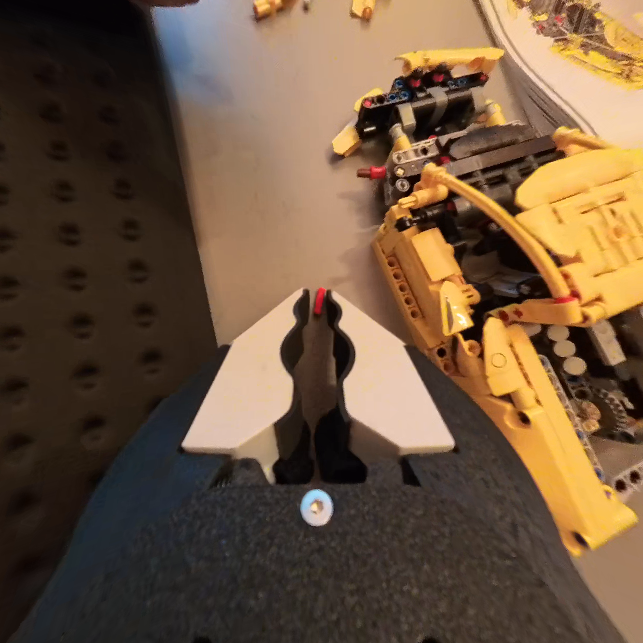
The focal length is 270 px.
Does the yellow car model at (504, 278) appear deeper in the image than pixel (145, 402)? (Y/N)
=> Y
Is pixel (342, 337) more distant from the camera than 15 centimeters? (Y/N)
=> N
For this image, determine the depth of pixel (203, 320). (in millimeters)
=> 135 millimeters
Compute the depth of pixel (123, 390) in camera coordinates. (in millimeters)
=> 114 millimeters
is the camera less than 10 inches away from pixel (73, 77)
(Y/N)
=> Y
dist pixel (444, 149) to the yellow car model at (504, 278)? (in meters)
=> 0.077 meters
